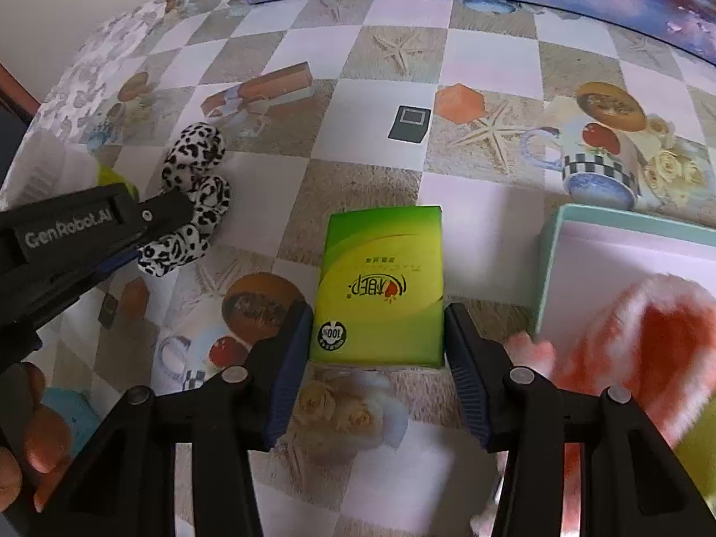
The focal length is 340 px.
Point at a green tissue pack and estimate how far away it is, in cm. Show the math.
Location: (381, 291)
Opposite edges: (376, 365), (379, 208)
Apparent size = √((379 − 376)² + (365 − 208)²) = 157 px
Actual size ≈ 5.8 cm
Distance from the camera = focal length × actual size ÷ apparent size = 340 × 5.8 ÷ 157 = 12.6 cm
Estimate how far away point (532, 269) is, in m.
0.152
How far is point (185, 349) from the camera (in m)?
0.168
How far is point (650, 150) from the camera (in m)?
0.159
